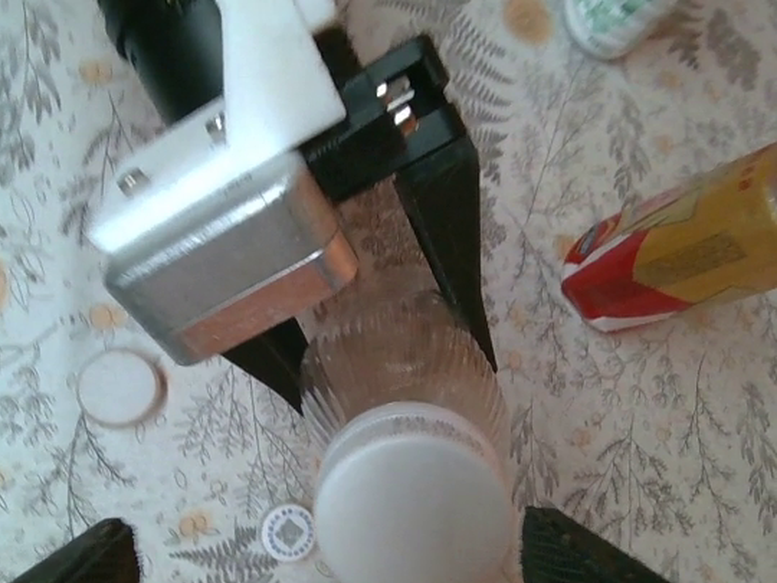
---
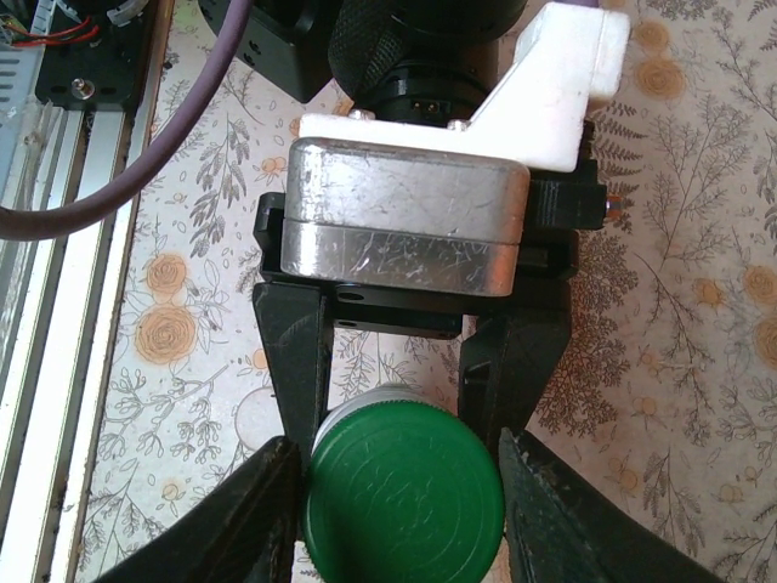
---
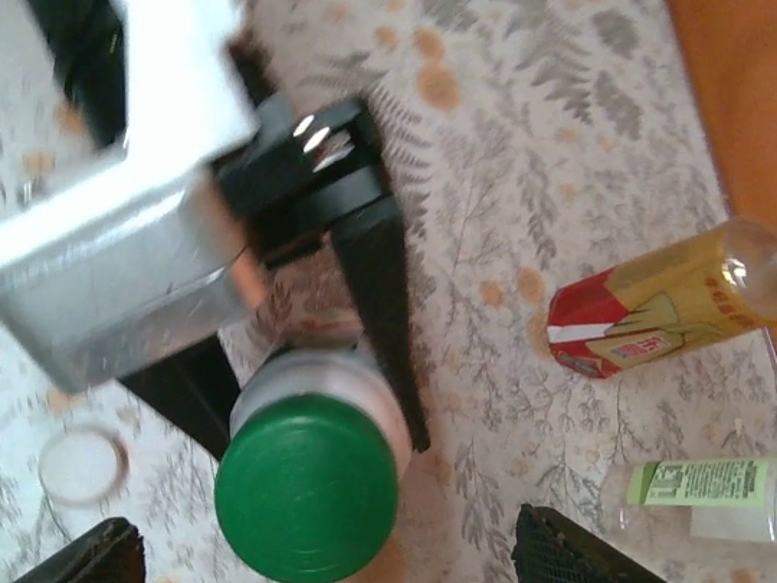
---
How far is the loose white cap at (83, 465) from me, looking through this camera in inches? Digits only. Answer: 11.5
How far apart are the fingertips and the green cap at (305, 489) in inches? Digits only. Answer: 0.8
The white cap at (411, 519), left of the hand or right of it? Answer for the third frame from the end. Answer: right
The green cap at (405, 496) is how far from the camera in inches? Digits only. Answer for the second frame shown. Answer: 3.4
